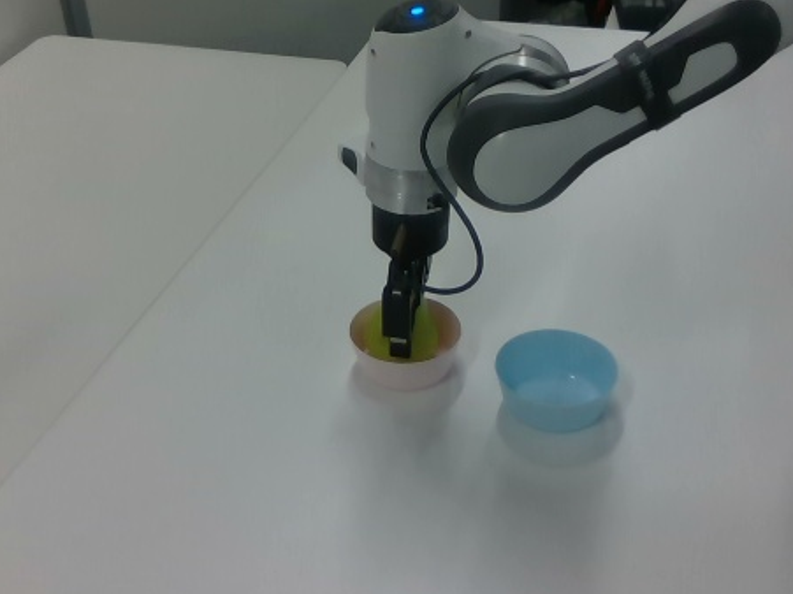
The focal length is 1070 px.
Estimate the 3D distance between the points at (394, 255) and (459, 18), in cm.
23.3
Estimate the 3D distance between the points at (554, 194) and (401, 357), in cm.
28.0
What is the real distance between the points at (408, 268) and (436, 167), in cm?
11.3
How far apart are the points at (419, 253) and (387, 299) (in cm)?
5.2
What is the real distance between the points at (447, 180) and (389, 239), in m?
0.08
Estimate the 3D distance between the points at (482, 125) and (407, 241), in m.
0.19
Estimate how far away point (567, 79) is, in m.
0.90
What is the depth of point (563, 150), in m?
0.82
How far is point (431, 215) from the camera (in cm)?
98.9
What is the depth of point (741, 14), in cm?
77.1
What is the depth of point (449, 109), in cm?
91.2
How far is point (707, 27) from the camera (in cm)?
77.3
